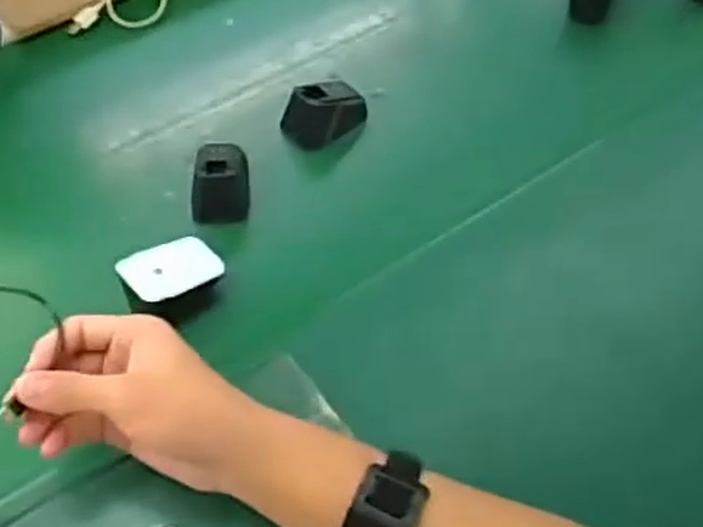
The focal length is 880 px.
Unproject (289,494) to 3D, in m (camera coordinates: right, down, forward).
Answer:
(-0.033, 0.124, 0.469)

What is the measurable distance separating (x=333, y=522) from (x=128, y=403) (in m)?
0.13

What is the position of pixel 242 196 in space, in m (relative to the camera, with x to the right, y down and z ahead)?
(-0.084, -0.052, 0.677)

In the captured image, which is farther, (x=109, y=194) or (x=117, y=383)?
(x=109, y=194)

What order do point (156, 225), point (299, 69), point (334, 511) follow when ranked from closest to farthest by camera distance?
point (334, 511), point (156, 225), point (299, 69)

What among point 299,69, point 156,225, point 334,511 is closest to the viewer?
point 334,511

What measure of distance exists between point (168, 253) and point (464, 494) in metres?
0.26

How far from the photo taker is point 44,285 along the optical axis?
2.129 ft

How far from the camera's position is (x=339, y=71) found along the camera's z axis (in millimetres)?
778

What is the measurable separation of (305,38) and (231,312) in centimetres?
28.5

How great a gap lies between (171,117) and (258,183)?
0.10 metres

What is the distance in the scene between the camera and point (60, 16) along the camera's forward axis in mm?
782

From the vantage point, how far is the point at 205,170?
25.68 inches

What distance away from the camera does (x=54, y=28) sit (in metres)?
0.78

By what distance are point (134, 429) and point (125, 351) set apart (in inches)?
1.94

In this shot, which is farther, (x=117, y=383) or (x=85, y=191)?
(x=85, y=191)

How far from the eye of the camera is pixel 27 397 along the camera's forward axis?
0.47m

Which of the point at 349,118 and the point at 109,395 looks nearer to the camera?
the point at 109,395

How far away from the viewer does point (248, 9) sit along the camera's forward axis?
82.3 cm

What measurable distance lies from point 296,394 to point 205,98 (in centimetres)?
30.5

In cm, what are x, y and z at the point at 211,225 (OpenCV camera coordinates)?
(-10.6, -2.9, 66.3)

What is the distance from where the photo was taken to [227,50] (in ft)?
2.59

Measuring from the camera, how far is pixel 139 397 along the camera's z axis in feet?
1.54
